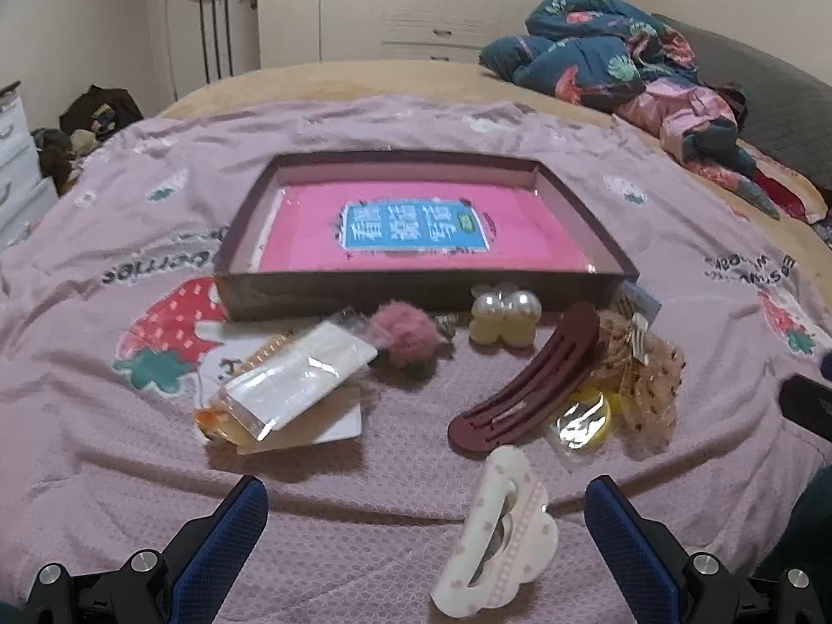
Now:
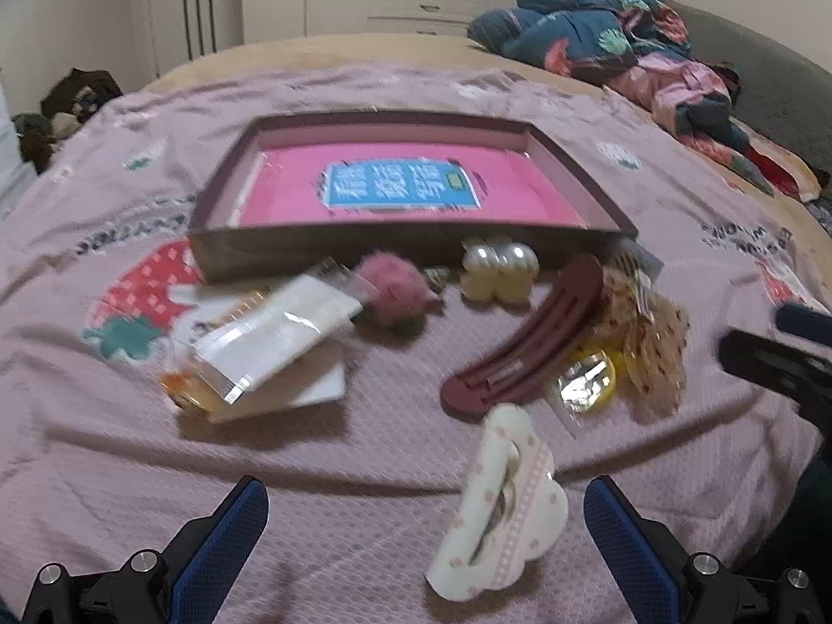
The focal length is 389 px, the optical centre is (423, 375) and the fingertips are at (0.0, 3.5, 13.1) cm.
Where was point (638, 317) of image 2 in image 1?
[633, 361]
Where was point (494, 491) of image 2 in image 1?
[493, 522]
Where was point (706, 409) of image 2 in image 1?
[697, 444]
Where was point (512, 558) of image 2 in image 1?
[507, 581]
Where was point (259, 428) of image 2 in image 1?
[283, 461]
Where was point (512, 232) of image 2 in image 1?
[518, 278]
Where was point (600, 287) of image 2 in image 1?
[597, 333]
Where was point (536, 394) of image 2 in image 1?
[536, 433]
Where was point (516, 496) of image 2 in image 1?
[513, 527]
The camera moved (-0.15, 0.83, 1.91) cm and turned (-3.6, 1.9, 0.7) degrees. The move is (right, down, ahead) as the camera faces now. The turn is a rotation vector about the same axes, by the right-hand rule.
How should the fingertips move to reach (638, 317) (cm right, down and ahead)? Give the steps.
In image 1: (633, 361)
Lens distortion: too large to triangulate
Depth ~ 18.4 cm
Right of the camera ~ 11.6 cm
Down from the camera ~ -3.1 cm
Offset = (right, down, depth) - fingertips = (11.6, -3.1, 18.4) - (0.0, 3.5, 13.1) = (11.6, -6.6, 5.3) cm
Is that point where the fingertips would close? no
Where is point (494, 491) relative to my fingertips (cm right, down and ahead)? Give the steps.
In image 1: (493, 522)
Lens distortion: too large to triangulate
Depth ~ 13.3 cm
Right of the camera ~ 2.5 cm
Down from the camera ~ 4.2 cm
Offset = (right, down, depth) - fingertips = (2.5, 4.2, 13.3) - (0.0, 3.5, 13.1) = (2.5, 0.7, 0.2) cm
Is that point where the fingertips would close? maybe
